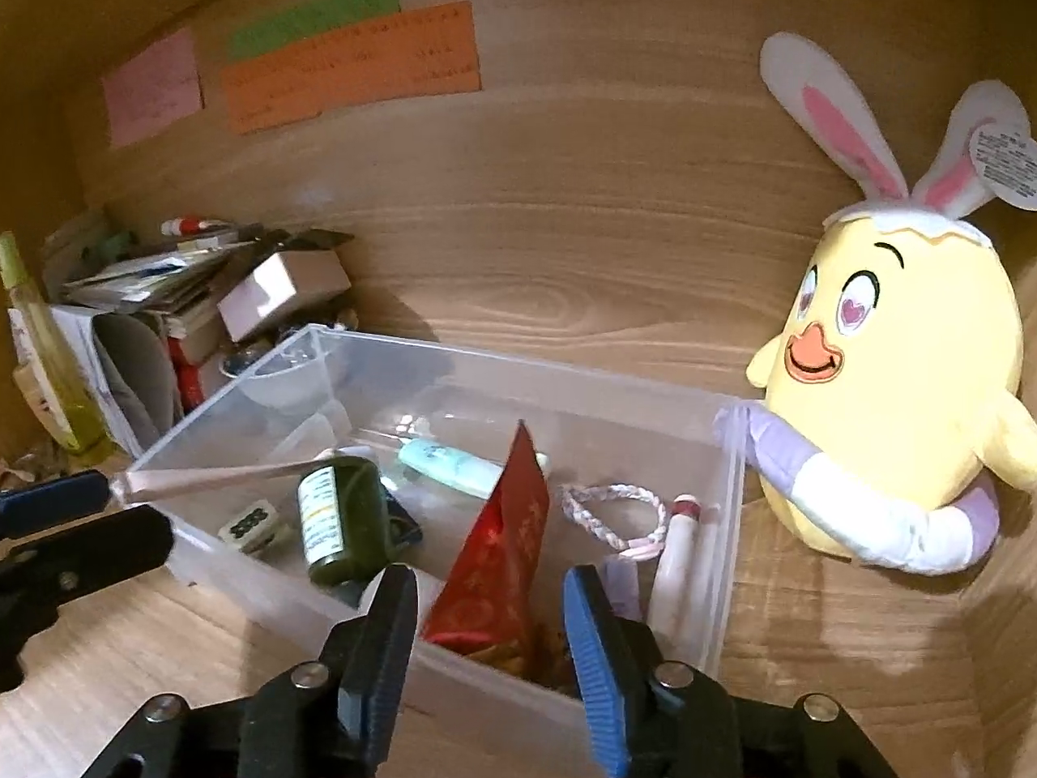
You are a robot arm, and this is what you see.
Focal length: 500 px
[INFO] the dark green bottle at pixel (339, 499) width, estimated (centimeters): 4.0
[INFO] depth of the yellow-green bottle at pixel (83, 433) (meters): 0.334
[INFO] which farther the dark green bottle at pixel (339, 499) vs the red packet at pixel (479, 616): dark green bottle
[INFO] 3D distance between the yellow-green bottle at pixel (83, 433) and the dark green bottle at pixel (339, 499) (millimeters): 316
